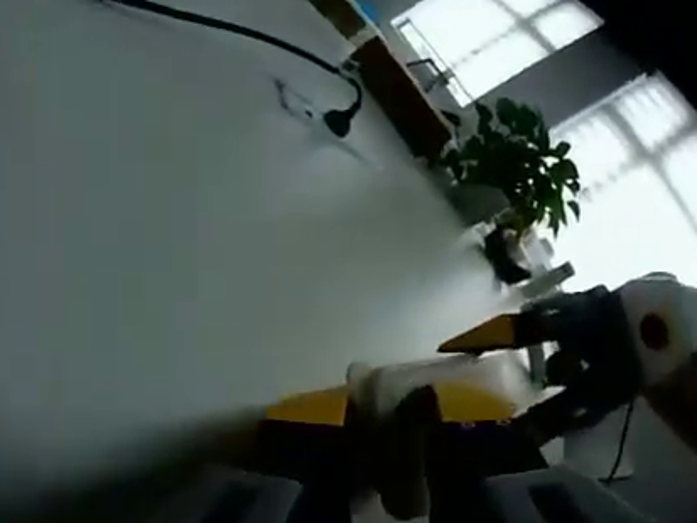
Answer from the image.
How far does the camera sit from the potted plant at pixel (517, 162) (mm)? A rough figure will do.

815 millimeters

How far does the camera sit from the surface at (630, 302) (mm)? A rough figure will do.

176 millimeters

How far does the camera sit from the surface at (491, 95) (mm)? A rough figure will do.

2714 millimeters

How far does the camera sit from the surface at (193, 157) (mm)? A rough figure will do.

189 millimeters

How far does the camera sit from the surface at (493, 26) (mm)? A rough figure will do.

2900 millimeters

How far does the camera sit from the surface at (578, 422) (mm)? A rough figure will do.

179 millimeters

Measure the straight-line distance from the surface at (491, 95) to the surface at (630, 302). Use mm. A rough figure will do.

3127 millimeters

